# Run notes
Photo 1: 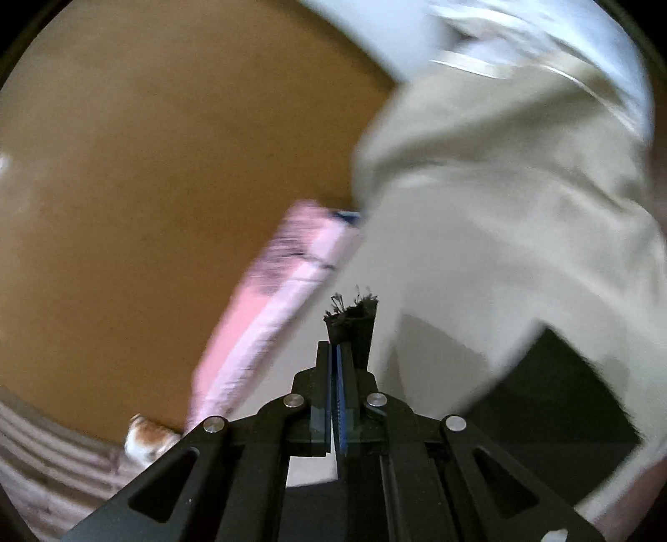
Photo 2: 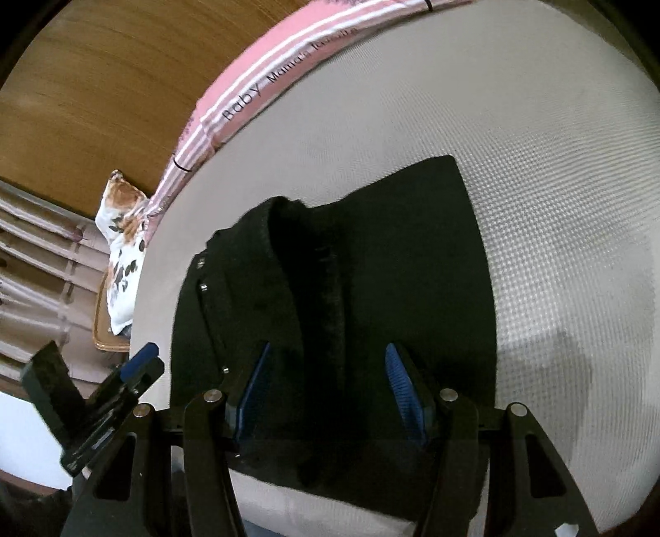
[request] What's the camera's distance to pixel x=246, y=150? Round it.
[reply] about 34 centimetres
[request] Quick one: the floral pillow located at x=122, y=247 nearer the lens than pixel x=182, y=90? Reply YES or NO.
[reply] NO
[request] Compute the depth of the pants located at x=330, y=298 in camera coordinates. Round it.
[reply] about 15 centimetres
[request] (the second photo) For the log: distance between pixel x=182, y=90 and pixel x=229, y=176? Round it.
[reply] about 40 centimetres
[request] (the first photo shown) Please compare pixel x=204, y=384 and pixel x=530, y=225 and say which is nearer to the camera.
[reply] pixel x=530, y=225
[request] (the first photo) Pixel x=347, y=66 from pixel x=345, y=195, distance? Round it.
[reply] about 30 centimetres
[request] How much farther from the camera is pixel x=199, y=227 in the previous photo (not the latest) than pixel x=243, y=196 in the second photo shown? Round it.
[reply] 20 centimetres
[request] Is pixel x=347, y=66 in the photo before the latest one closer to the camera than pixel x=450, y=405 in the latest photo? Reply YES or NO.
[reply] NO
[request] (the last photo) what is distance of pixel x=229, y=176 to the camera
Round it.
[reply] about 35 centimetres
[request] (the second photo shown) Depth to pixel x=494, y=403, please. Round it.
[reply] about 9 centimetres
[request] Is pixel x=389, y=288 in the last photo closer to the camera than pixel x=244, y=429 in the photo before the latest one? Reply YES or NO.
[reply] NO
